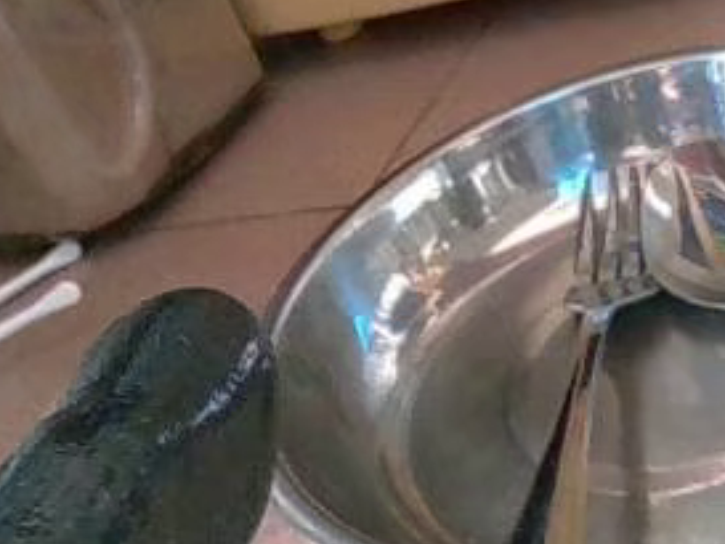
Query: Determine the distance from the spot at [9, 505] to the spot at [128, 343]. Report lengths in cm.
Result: About 2.1 centimeters, straight-line.
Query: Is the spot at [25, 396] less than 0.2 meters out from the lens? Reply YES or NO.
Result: NO
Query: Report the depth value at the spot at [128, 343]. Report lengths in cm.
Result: I'd say 9.1 centimeters.
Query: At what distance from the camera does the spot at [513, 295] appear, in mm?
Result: I'd say 240 millimeters.
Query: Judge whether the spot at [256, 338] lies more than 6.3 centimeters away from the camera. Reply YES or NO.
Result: YES
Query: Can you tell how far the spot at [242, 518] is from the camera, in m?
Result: I'd estimate 0.094 meters.
